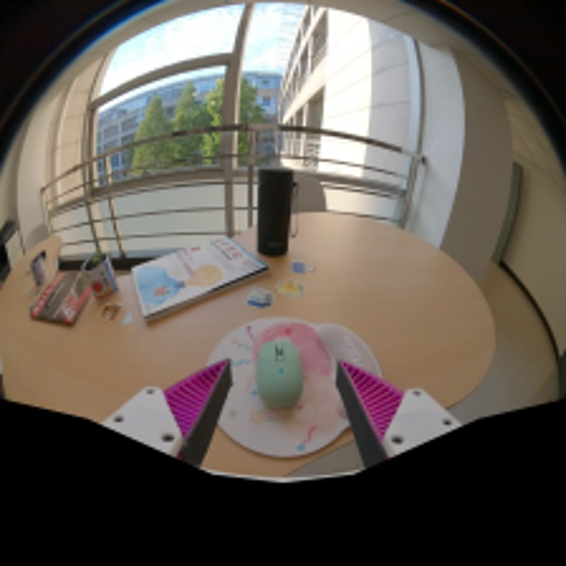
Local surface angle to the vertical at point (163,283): 89 degrees
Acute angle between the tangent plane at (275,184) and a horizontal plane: 85 degrees
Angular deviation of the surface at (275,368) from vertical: 77 degrees
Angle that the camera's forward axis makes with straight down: 54 degrees
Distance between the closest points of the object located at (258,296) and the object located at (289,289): 2 centimetres
